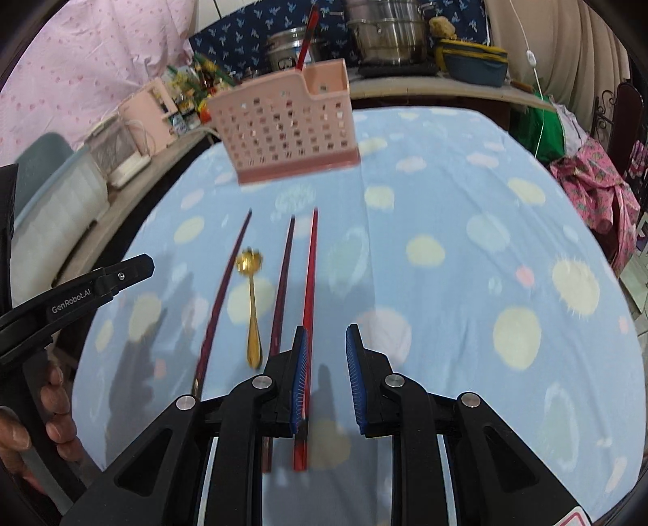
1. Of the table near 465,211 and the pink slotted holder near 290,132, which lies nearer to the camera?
the table
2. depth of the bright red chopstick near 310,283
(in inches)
8.2 in
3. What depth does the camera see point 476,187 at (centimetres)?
23.8 cm
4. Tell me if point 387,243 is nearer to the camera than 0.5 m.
yes
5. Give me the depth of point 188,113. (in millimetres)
745 mm
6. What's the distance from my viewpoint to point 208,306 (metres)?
0.219 m
